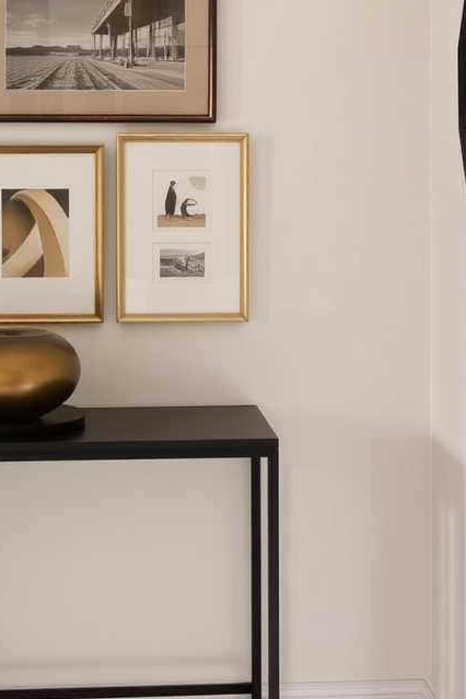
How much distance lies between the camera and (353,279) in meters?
2.98

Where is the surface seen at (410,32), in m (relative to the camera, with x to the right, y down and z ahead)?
(0.40, -0.70, 2.91)

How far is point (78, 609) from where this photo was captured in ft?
9.93

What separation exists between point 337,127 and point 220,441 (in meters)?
0.78

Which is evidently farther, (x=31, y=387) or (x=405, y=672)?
(x=405, y=672)

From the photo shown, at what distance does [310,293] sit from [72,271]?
529 millimetres

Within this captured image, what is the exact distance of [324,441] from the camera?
3031 mm

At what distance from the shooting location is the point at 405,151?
2954mm

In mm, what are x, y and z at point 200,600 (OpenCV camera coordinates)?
(-72, 551, 3048)

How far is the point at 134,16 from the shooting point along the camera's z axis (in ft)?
9.30

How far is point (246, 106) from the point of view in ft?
9.54

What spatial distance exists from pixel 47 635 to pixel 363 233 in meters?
1.13

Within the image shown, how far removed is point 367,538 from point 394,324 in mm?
486

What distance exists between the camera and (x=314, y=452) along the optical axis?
303cm

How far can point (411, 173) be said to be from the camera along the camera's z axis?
2962 mm

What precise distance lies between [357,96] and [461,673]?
4.04 ft

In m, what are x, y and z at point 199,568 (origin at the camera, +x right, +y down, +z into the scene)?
(-0.07, 0.48, 3.04)

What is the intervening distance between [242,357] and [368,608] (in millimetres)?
636

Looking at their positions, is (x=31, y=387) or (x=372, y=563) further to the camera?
(x=372, y=563)

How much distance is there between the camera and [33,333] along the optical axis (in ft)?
8.71
